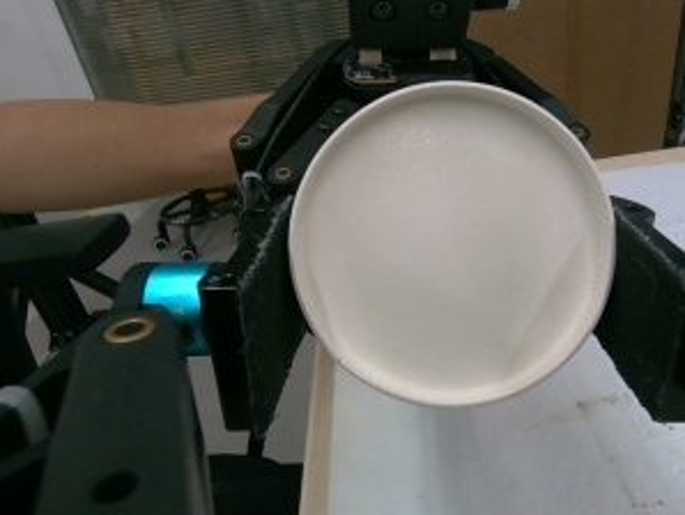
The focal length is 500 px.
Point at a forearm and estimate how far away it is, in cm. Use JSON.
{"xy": [77, 150], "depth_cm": 33.0}
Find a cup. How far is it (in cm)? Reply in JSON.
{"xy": [449, 237], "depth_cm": 9.0}
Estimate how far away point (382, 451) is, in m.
0.27
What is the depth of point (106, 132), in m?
0.33
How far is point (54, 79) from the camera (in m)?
2.16
